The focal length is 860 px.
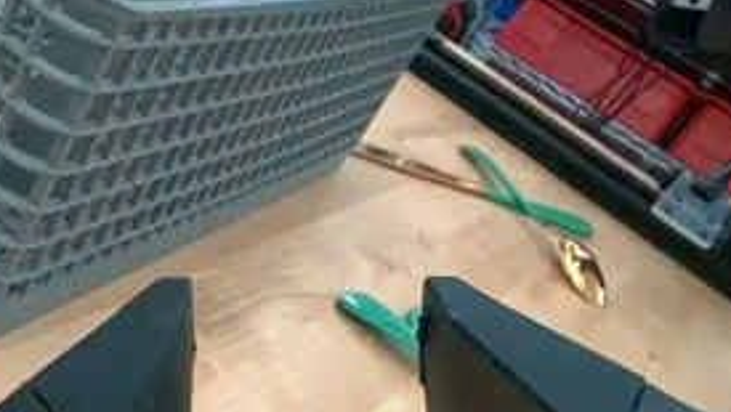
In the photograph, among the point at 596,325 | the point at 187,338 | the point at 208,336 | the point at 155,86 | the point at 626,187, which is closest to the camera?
the point at 187,338

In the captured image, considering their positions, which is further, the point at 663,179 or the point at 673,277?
the point at 663,179

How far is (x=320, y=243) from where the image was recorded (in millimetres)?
446

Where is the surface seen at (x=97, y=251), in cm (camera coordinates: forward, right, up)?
(30.5, -9.9, -1.7)

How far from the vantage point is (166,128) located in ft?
0.96

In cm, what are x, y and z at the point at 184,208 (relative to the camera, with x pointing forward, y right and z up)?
(35.4, -7.6, -0.1)

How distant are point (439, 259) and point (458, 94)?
1.006 ft

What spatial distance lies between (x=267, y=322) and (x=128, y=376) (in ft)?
0.96

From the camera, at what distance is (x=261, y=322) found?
365mm

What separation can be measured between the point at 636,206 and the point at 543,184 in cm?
7.5

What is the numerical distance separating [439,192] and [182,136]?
11.76 inches

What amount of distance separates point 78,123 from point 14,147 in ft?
0.07

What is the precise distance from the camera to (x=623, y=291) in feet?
1.97

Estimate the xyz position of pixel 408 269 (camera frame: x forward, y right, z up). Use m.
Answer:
(0.471, 0.020, -0.034)

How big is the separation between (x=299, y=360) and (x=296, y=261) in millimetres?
72

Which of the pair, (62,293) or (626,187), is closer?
(62,293)

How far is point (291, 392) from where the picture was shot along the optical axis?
33.8 cm

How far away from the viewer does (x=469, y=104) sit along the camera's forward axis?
2.530 feet

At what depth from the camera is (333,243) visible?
0.45 metres

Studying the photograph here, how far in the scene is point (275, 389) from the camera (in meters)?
0.33

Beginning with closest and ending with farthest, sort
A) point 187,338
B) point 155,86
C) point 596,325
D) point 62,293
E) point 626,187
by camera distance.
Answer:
point 187,338 < point 155,86 < point 62,293 < point 596,325 < point 626,187

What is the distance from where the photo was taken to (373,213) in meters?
0.50
